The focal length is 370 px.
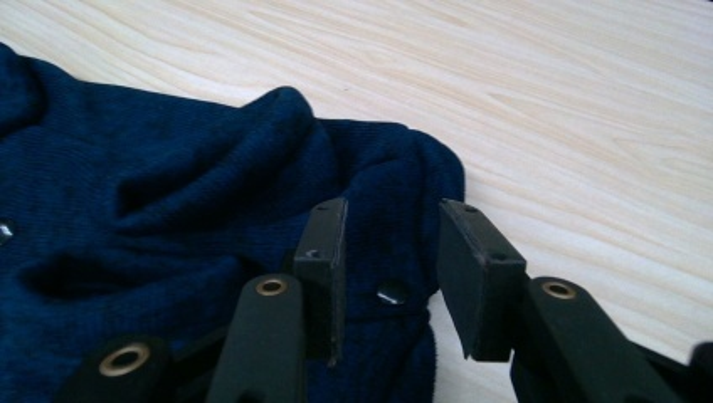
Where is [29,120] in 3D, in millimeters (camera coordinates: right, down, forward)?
(-185, -46, 205)

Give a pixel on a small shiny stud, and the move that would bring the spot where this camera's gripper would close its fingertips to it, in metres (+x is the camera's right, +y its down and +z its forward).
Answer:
(390, 293), offset (0.005, 0.031, 0.037)

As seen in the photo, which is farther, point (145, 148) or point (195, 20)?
point (195, 20)

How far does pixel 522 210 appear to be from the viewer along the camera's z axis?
18.5cm

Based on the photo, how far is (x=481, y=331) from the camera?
0.239ft

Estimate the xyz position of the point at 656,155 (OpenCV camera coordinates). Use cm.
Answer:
(16.7, -2.5, 20.1)

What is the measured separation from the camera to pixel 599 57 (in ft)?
0.79

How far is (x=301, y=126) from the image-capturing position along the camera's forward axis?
0.18 metres

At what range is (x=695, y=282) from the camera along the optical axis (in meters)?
0.17

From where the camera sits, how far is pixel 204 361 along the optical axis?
0.06m

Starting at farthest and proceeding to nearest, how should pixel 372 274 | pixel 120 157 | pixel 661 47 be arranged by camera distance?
pixel 661 47 → pixel 120 157 → pixel 372 274

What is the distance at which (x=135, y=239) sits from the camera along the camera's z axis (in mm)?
162

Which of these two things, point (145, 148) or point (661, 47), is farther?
point (661, 47)

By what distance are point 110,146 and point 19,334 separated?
0.11 meters

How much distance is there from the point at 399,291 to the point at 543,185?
0.10 m

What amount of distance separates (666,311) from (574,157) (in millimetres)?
85

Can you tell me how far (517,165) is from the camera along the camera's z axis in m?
0.20

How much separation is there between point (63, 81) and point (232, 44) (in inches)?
4.06
